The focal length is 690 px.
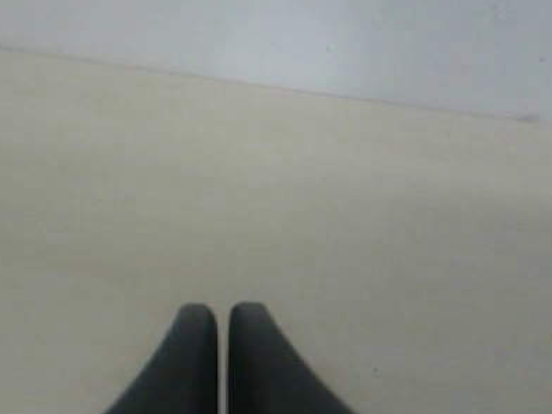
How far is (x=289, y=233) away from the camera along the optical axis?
47.8cm

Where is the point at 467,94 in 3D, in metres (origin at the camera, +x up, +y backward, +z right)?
(0.112, -0.708, 0.190)

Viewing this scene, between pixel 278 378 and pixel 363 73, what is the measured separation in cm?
62.3

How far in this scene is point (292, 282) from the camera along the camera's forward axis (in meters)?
0.434

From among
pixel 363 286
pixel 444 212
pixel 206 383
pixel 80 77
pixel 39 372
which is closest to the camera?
pixel 206 383

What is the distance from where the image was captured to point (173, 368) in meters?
0.090

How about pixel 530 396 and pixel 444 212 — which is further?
pixel 444 212

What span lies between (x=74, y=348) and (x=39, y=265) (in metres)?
0.071

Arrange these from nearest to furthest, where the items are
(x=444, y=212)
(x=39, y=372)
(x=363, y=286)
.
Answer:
(x=39, y=372)
(x=363, y=286)
(x=444, y=212)

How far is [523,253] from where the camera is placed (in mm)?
514

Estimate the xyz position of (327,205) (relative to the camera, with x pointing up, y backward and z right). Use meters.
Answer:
(0.001, -0.519, 0.038)

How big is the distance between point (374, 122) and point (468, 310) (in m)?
0.263

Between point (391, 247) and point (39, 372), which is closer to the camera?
point (39, 372)

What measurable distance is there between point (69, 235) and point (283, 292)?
0.141 metres

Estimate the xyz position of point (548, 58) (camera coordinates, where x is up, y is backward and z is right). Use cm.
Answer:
(14.3, -68.8, 26.0)

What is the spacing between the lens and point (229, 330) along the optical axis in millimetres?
103

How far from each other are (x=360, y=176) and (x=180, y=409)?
497mm

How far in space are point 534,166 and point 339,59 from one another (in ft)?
0.666

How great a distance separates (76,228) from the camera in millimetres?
439

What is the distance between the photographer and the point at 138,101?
607mm

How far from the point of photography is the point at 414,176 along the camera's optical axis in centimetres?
58.6

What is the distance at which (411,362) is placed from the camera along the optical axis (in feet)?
1.297

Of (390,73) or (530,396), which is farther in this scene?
(390,73)
